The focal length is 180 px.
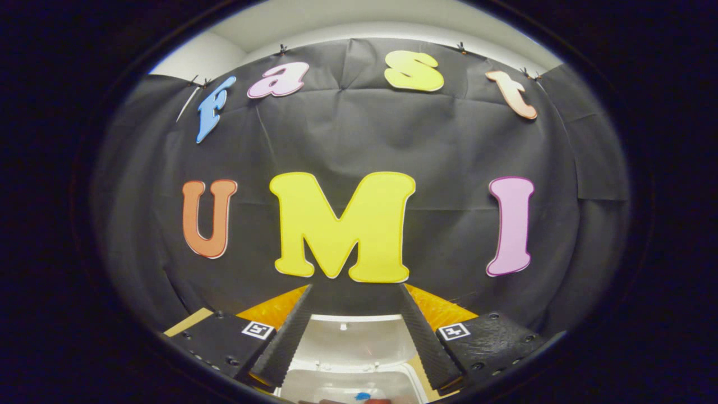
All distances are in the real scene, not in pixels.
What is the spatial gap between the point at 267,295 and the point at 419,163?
23.23 inches

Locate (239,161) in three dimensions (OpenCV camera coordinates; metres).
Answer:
(-0.369, -0.157, 0.437)

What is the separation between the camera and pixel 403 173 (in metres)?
0.404

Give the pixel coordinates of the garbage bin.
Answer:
(350,387)

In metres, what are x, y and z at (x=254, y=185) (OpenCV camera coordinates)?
(-0.295, -0.069, 0.432)

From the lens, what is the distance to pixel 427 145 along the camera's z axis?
40.4 centimetres

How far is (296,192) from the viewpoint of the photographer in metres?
0.415

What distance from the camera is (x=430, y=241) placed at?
397 mm

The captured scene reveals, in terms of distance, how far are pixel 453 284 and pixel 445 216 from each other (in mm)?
205

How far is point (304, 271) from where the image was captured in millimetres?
418

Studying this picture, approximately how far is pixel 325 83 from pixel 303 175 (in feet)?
1.147

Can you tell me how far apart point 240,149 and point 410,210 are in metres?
0.530

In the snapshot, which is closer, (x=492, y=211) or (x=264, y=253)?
(x=492, y=211)

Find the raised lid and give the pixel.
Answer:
(353, 339)

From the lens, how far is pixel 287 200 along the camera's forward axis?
1.366 ft

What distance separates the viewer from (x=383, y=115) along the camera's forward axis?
0.412 m

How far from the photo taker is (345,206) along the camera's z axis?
408 mm
